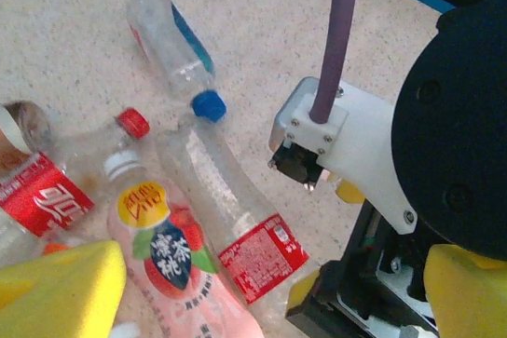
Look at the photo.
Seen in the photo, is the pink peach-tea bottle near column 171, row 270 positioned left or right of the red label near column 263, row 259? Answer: Left.
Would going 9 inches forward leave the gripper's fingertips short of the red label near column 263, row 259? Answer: No.
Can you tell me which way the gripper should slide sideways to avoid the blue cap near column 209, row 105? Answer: Right.
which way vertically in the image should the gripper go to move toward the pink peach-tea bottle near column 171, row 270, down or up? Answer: Down.
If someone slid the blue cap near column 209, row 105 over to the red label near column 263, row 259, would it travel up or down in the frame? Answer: Down.
